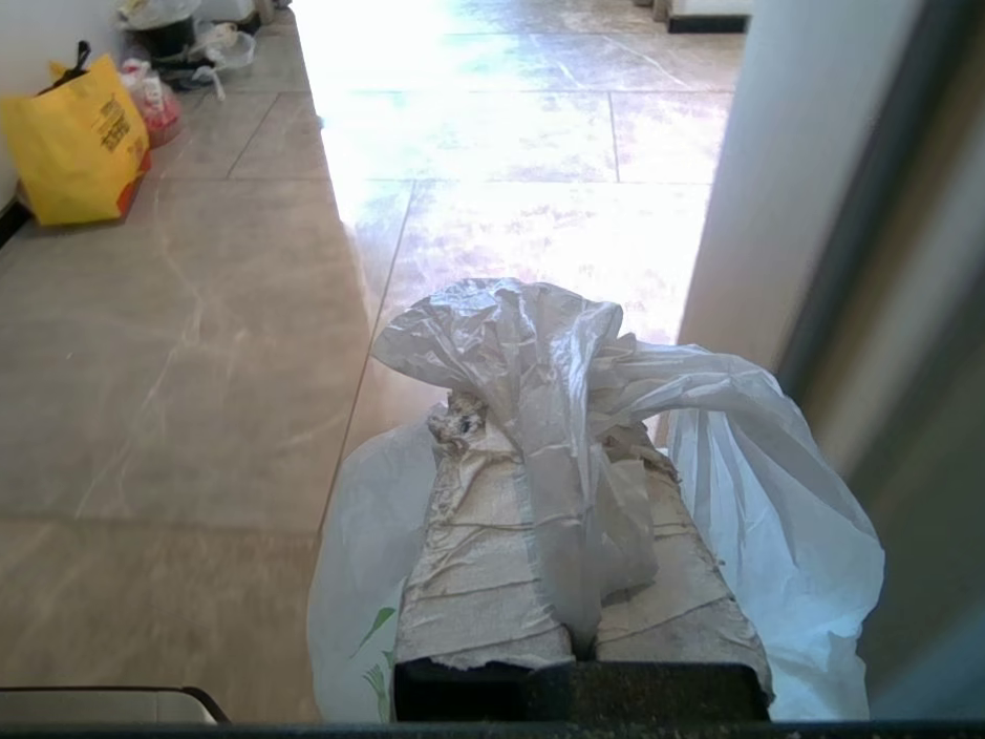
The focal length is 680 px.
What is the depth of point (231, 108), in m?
1.695
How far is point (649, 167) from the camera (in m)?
1.432
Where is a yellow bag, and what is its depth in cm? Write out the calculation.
Position in the image: (73, 127)
Edge pixels: (17, 170), (144, 124)
Apparent size = √((144 − 17)² + (170 − 124)²) = 135 px
Real size ≈ 26.5 cm
Depth = focal length × real size ÷ apparent size = 680 × 26.5 ÷ 135 = 133.5 cm
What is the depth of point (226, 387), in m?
1.043
